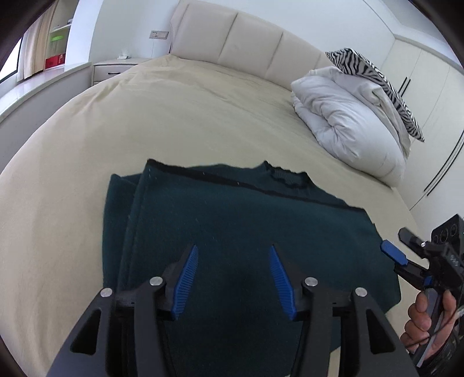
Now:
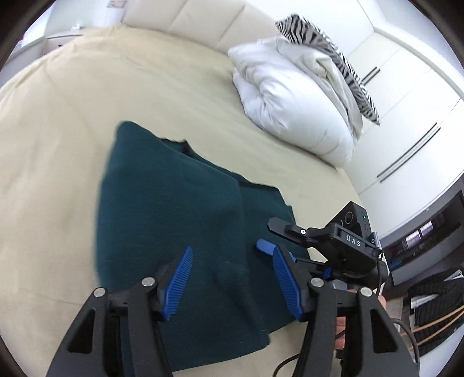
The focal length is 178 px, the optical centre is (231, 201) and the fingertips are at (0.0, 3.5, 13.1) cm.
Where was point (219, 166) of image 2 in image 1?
[330, 194]
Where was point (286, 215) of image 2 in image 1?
[373, 230]
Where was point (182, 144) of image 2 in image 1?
[301, 175]
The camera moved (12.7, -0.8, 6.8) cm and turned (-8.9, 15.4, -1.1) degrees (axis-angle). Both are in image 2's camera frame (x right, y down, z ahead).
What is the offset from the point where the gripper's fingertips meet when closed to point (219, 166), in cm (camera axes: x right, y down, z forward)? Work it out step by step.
Match in image 1: (330, 194)
Lens distortion: too large to triangulate
Depth ≈ 29.5 cm
Right of the camera ≈ -2.2 cm
Down from the camera ≈ -5.9 cm
From the fingertips = (right, down, depth) - fingertips = (-2.2, -5.9, 29.5) - (0.0, 3.5, 13.1) = (-2.2, -9.4, 16.4) cm
Would the fingertips close on that exact spot? no
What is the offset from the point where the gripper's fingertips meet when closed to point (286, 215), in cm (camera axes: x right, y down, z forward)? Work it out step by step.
Match in image 1: (373, 230)
Lens distortion: too large to triangulate
Depth ≈ 31.9 cm
Right of the camera ≈ 10.0 cm
Down from the camera ≈ 2.6 cm
From the fingertips = (right, down, depth) - fingertips = (10.0, 2.6, 31.9) - (0.0, 3.5, 13.1) = (10.0, -0.9, 18.8) cm
Would the fingertips close on that exact spot? no
